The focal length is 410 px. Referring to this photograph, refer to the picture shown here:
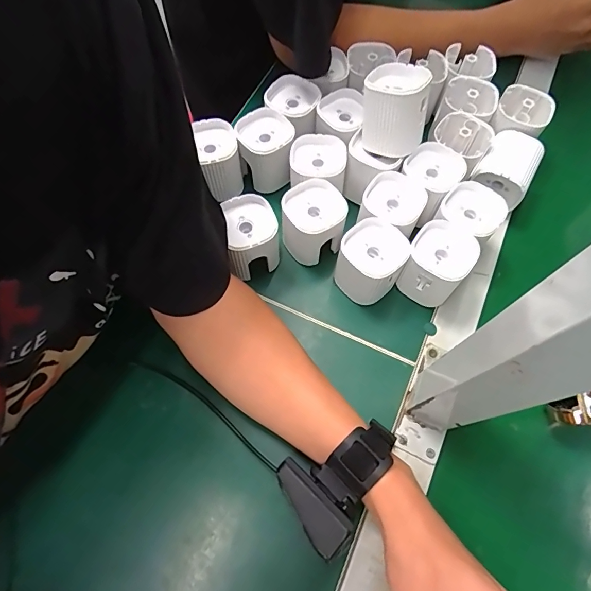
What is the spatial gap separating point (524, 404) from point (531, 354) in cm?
7.1

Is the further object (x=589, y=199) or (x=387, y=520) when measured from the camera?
(x=589, y=199)

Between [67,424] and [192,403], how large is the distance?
4.44 inches

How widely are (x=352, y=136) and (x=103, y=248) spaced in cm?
27.3

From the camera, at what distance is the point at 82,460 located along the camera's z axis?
0.364 m

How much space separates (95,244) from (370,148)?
0.907ft

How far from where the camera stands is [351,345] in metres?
0.391

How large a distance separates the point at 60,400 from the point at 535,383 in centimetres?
37.4

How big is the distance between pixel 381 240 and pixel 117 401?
0.283 metres

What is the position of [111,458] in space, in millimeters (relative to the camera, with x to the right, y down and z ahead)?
(-165, 146, 369)

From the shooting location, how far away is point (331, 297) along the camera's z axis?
16.13 inches

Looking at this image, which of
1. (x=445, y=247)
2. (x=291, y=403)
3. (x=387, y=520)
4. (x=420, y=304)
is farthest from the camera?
(x=420, y=304)

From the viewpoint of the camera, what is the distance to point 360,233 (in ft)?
1.216

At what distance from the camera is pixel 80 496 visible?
1.162 feet

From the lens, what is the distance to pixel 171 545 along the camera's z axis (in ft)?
1.066

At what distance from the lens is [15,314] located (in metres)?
0.222

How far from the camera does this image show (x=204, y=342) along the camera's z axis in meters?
0.325

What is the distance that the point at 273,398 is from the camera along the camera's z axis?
0.314 m

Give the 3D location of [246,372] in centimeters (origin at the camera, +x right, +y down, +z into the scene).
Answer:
(-3.8, 6.0, 31.8)

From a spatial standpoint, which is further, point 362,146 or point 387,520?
point 362,146

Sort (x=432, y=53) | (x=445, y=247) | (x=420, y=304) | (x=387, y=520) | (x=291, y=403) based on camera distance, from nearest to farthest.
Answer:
(x=387, y=520) → (x=291, y=403) → (x=445, y=247) → (x=420, y=304) → (x=432, y=53)

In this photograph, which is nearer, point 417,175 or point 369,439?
point 369,439

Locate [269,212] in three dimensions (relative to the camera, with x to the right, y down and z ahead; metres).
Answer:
(-0.024, -0.076, 0.376)
